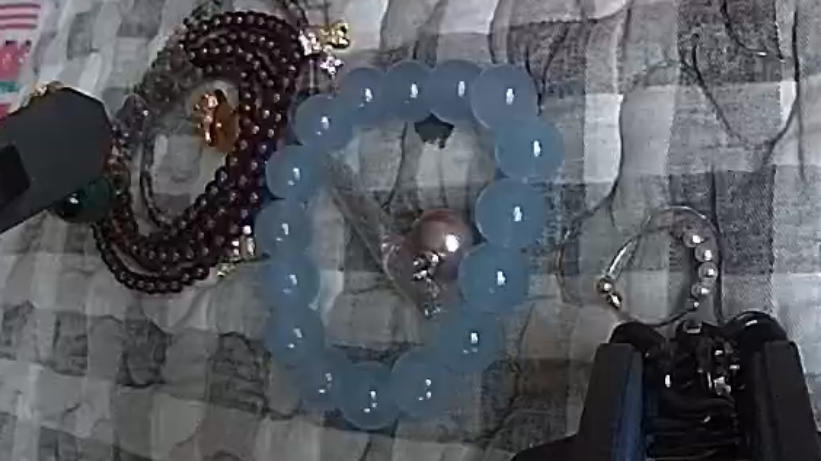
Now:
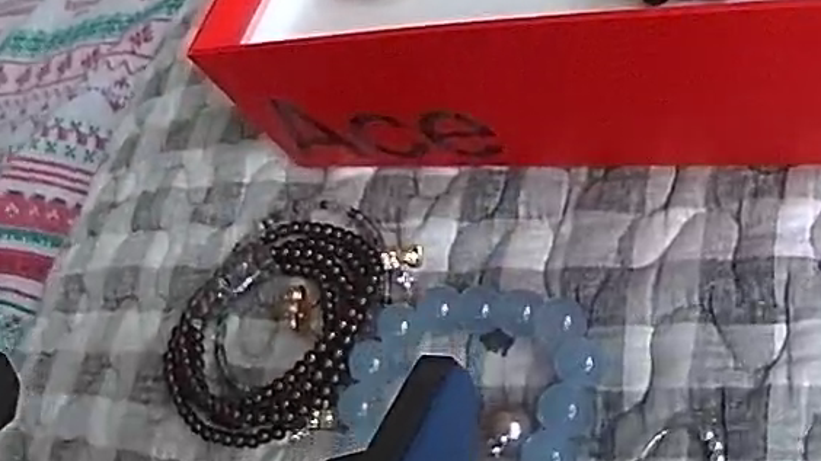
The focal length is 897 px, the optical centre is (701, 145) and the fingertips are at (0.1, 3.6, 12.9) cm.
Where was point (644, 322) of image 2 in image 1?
[609, 88]
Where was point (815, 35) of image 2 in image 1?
out of view
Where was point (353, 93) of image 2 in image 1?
out of view
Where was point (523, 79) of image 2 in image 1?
out of view
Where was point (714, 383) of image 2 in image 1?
[701, 166]
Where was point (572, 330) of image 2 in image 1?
[517, 106]
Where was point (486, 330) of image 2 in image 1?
[419, 117]
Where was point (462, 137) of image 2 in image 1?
out of view
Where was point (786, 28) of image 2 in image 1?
out of view
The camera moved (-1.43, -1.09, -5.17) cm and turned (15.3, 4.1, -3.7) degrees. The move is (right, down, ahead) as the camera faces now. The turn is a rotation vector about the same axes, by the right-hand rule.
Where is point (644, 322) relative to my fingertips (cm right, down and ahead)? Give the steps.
Match in image 1: (609, 88)
Lens distortion: small
Corrected for the turn = (609, 88) rotated by (-15.3, -4.1, 3.7) degrees = (537, 323)
Shift in x = 537 - 644 = -107 px
Pixels from centre = 537 - 701 = -164 px
Depth = (focal length * move right - pixels from centre * move ahead) / shift = (897 * (-1.43) - (-164) * (-5.17)) / (-107) = (-1282.71 - 847.88) / (-107) = -2130.59 / (-107) = 19.9 cm
Right of the camera = (x - centre x) * depth / focal length = (644 - 701) * 19.9 / 897 = -1.3 cm
Down from the camera = (y - centre y) * depth / focal length = (322 - 145) * 19.9 / 897 = 3.9 cm
Offset = (right, down, depth) - fingertips = (-1.3, 3.9, 19.9) - (0.1, 3.6, 12.9) = (-1.4, 0.3, 7.0) cm
Between the fingers? no
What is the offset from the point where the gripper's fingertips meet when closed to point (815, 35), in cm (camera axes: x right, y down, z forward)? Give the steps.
Match in image 1: out of view, so can't triangulate
Depth by eye ~ 17.2 cm
Right of the camera = (x - centre x) * depth / focal length = (815 - 701) * 17.2 / 897 = 2.2 cm
Down from the camera = (y - centre y) * depth / focal length = (35 - 145) * 17.2 / 897 = -2.1 cm
Offset = (right, down, depth) - fingertips = (2.2, -2.1, 17.2) - (0.1, 3.6, 12.9) = (2.1, -5.7, 4.3) cm
Between the fingers? no
